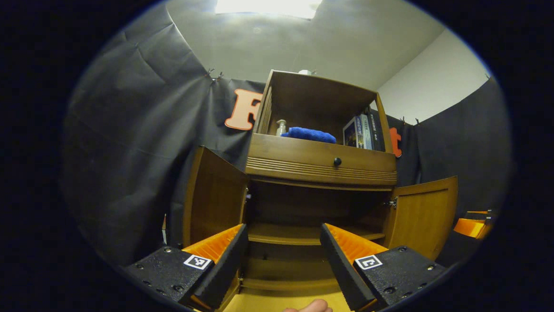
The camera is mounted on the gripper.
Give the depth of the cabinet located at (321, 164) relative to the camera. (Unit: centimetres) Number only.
45.3
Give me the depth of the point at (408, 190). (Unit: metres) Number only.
0.355
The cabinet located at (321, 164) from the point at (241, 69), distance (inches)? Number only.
80.0
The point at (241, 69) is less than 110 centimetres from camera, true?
No.
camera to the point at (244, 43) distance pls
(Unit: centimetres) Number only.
134.3
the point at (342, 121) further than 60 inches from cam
No.
